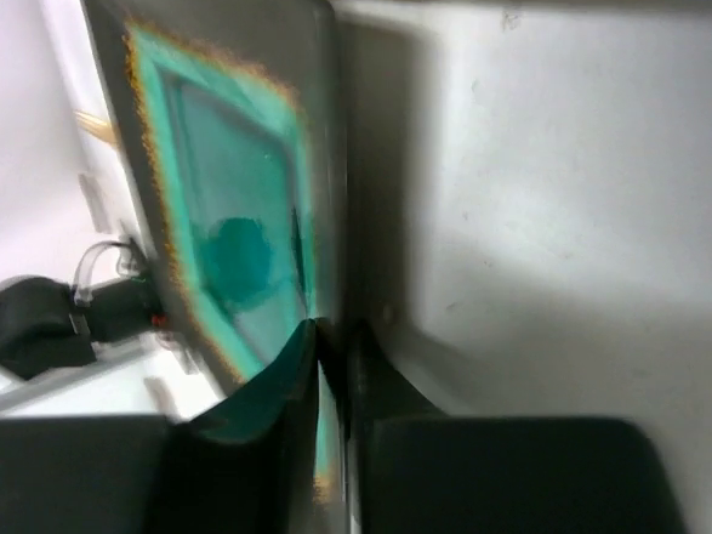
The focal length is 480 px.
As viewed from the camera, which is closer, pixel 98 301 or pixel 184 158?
pixel 184 158

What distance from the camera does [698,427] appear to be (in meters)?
0.068

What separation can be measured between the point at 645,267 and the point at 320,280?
3.41 inches

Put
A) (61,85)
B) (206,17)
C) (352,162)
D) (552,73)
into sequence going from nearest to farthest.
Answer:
(552,73)
(352,162)
(206,17)
(61,85)

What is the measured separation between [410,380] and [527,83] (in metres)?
0.085

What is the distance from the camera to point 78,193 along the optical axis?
68.9 centimetres

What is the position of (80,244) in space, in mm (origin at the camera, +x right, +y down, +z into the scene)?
(-418, -34, 723)

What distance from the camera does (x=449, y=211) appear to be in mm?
95

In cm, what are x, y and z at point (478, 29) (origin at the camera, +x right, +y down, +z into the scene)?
(1.9, -3.7, 7.5)

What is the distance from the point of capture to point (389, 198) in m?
0.110

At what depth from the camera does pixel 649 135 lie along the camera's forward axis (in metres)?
0.060

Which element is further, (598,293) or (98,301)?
(98,301)

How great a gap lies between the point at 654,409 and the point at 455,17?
0.069m

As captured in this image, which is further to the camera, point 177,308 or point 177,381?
point 177,381

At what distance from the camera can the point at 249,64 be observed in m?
0.139

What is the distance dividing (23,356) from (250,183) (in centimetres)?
36.4

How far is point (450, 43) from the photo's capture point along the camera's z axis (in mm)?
80

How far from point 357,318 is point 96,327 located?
40.0 cm

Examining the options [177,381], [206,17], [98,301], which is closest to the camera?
[206,17]

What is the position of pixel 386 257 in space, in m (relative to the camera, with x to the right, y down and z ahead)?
(0.008, -0.002, 0.120)

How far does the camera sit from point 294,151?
0.442ft

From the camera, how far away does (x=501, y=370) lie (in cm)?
9.9

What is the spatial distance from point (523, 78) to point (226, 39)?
0.105m
